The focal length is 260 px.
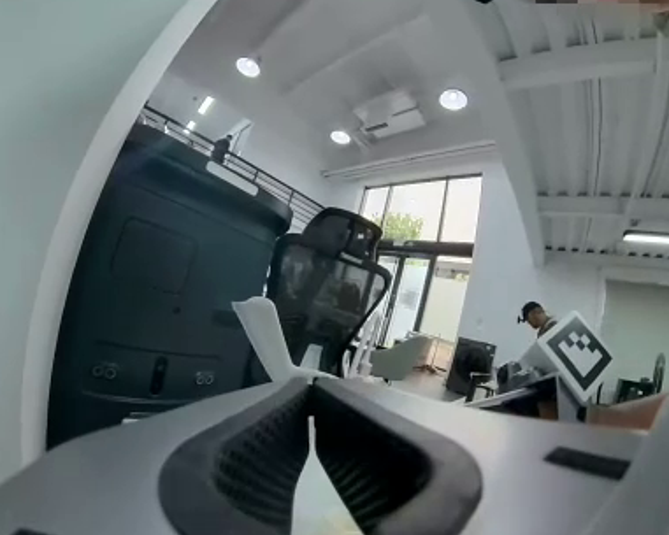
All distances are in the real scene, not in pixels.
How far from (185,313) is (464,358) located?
169.56 inches

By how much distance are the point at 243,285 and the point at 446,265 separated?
5389 mm

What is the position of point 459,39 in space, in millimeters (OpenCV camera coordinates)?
(717, -1221, 1103)

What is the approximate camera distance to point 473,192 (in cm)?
528.1

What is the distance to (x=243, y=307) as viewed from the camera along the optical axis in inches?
6.05

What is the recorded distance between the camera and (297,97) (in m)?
5.323

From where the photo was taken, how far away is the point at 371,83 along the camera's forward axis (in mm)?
4615

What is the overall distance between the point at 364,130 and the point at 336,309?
19.342 ft

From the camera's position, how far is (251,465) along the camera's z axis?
71 mm

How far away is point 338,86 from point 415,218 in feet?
11.223

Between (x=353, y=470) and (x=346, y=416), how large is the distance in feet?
0.071

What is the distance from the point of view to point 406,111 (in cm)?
496.4

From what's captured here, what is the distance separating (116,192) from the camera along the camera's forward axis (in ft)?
1.230

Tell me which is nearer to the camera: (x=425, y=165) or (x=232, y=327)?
(x=232, y=327)

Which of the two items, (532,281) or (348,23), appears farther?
(532,281)

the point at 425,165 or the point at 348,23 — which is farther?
the point at 425,165

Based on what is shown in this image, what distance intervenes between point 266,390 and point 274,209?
0.545 meters

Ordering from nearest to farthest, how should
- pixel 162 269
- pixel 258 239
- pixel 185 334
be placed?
pixel 162 269 < pixel 185 334 < pixel 258 239

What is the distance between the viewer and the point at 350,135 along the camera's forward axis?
6185 mm

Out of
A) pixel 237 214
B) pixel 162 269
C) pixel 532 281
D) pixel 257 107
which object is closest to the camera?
pixel 162 269

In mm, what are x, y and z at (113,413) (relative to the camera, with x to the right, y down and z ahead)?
(-433, 305, 392)

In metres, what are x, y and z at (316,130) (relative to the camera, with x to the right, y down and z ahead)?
(-0.408, -3.595, 6.419)

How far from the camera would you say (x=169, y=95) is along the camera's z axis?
4.225 meters
